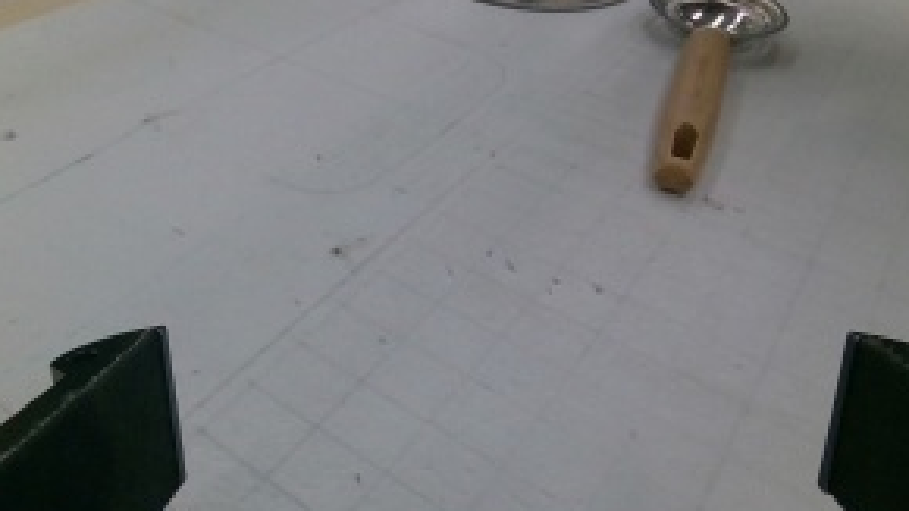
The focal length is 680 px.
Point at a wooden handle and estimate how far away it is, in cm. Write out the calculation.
Location: (688, 123)
Edge pixels: (667, 105), (716, 116)
Apparent size = √((716 − 667)² + (116 − 105)²) = 50 px
Physical size ≈ 2.2 cm
Depth = focal length × physical size ÷ apparent size = 680 × 2.2 ÷ 50 = 29.9 cm
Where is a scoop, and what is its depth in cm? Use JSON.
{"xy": [722, 14], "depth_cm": 38.5}
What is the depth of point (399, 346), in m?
0.21
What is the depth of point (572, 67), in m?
0.35
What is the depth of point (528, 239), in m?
0.25
